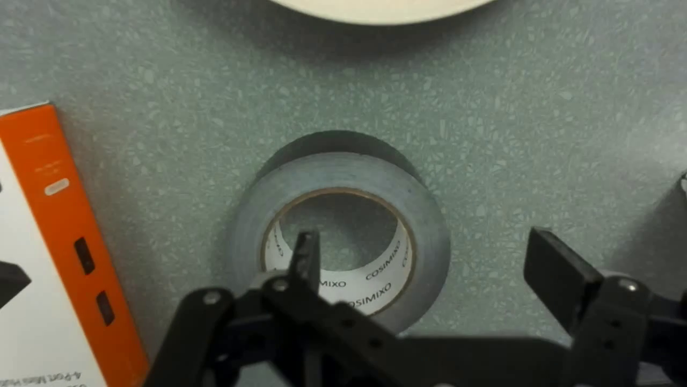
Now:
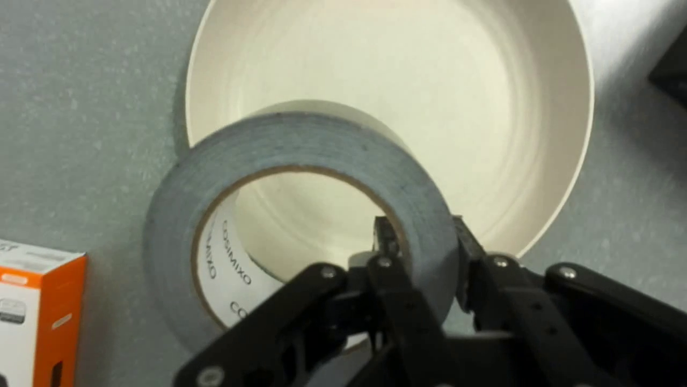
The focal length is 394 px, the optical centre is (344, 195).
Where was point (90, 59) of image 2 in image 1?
out of view
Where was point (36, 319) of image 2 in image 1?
[16, 183]
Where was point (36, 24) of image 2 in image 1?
out of view
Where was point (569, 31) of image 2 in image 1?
out of view
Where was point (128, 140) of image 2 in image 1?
out of view
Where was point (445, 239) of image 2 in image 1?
moved
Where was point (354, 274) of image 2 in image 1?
on the gripper
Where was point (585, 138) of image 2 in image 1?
out of view
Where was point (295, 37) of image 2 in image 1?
out of view
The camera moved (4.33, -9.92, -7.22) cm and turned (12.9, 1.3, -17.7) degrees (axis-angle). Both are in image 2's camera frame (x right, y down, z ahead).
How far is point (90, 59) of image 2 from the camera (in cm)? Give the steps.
Same point in image 1: out of view, so can't triangulate
Depth by eye ≈ 28.9 cm
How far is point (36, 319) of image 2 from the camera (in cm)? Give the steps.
Same point in image 1: (16, 183)
Lens distortion: small
Corrected for the turn = (16, 183) rotated by (-12.9, -1.3, 17.7) degrees = (10, 169)
Shift in y = 169 − 319 = -150 px
Pixels from centre = 169 − 195 = -26 px
Depth = (focal length × move down − pixels from centre × move ahead) ÷ shift = (394 × (-9.92) − (-26) × (-7.22)) ÷ (-150) = (-3908.48 − 187.72) ÷ (-150) = -4096.2 ÷ (-150) = 27.3 cm
